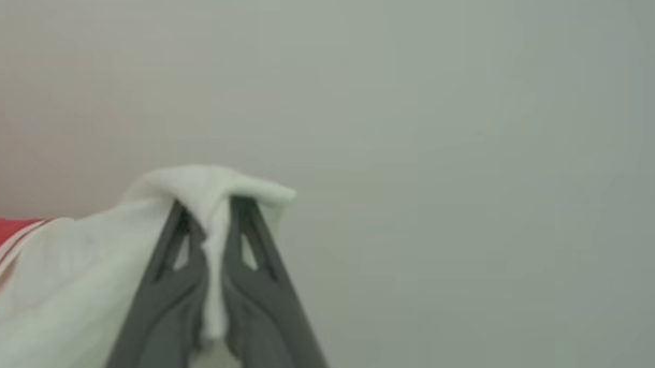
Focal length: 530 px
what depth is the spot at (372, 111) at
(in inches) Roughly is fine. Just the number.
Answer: 11
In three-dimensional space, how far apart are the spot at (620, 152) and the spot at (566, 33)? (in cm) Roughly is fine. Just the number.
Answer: 6
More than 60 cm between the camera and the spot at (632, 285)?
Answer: no
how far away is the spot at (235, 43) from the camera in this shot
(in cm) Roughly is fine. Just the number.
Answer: 26
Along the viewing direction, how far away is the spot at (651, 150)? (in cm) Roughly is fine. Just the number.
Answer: 27
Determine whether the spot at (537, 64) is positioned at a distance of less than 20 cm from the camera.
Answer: no
